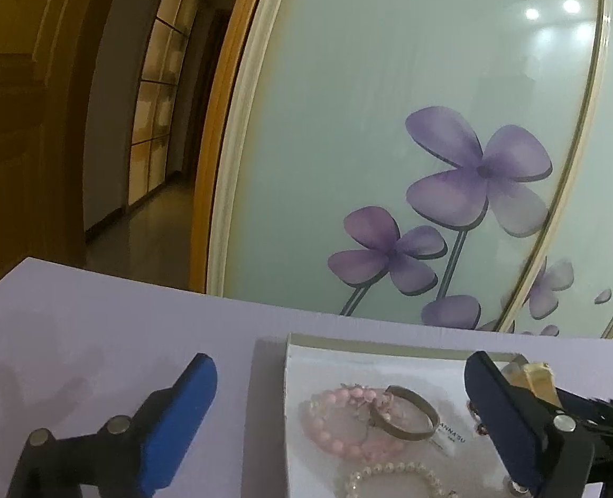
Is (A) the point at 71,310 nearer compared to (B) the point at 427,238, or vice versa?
(A) the point at 71,310

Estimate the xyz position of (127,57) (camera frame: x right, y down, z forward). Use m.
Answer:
(-1.240, -1.297, 1.668)

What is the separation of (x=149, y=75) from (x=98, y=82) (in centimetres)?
76.3

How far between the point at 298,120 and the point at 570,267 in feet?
3.062

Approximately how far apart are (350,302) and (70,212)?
154.1cm

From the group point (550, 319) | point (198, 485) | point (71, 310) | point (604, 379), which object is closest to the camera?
point (198, 485)

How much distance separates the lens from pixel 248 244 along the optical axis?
2.319 ft

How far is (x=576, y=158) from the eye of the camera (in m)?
0.611

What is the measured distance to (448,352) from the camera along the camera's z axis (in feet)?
1.055

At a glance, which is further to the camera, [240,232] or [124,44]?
[124,44]

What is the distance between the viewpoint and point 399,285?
2.501 ft

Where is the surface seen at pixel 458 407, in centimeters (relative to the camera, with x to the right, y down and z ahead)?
(15.1, 15.9, 27.2)

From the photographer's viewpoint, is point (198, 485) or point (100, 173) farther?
point (100, 173)

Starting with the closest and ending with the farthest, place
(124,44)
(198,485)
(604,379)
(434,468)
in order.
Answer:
1. (198,485)
2. (434,468)
3. (604,379)
4. (124,44)

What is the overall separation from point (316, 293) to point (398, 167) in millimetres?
342

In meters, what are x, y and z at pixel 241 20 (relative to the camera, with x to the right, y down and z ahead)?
(-0.134, -0.427, 0.491)

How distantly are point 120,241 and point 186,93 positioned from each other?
5.944 ft

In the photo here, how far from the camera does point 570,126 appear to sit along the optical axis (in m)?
0.588

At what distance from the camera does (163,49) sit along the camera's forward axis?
2169 mm

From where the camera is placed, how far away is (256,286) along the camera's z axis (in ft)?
2.461

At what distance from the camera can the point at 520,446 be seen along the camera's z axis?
0.059 m

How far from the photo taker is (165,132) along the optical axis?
9.426 ft

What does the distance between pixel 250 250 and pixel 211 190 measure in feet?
0.530
